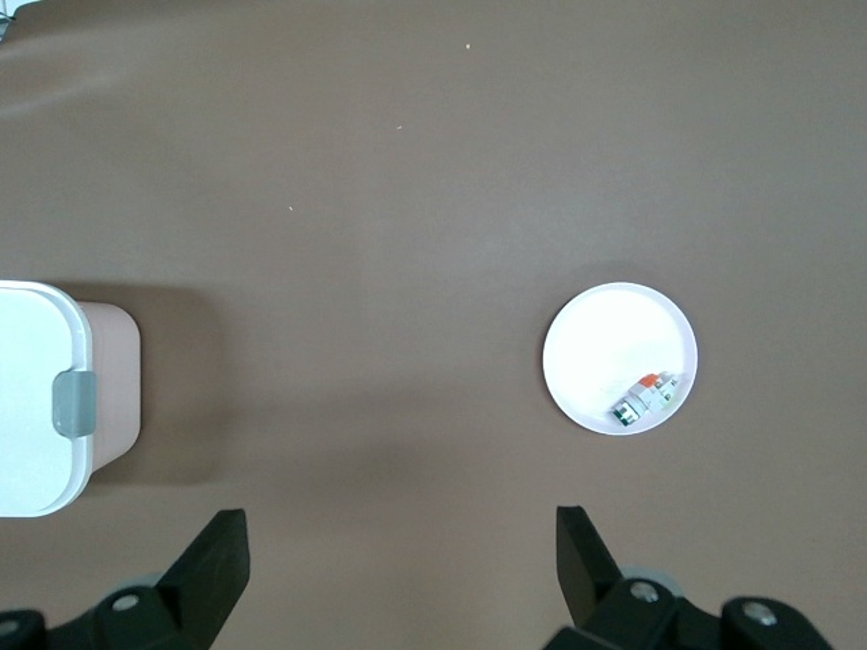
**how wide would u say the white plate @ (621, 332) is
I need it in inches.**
7.2 in.

